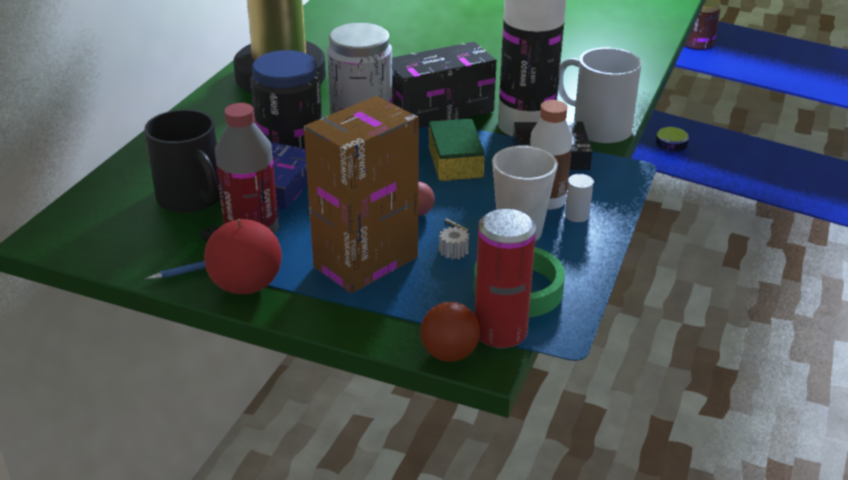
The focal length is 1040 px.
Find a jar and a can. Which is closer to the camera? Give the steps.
Jar: at (358, 65), depth ≈ 128.0 cm
Can: at (504, 277), depth ≈ 96.6 cm
Comparison: 96.6 < 128.0
Closer: can
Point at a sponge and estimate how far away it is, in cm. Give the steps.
Pixel: (456, 149)
Edges: (430, 151), (482, 147)
Span in the image = √((482 − 430)² + (151 − 147)²) = 52 px
True span ≈ 6.3 cm
Distance = focal length × true span ÷ span in the image = 1040 × 6.3 ÷ 52 = 126.0 cm
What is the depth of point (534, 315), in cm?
106.1
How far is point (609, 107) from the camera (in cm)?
132.4
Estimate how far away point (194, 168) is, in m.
1.186
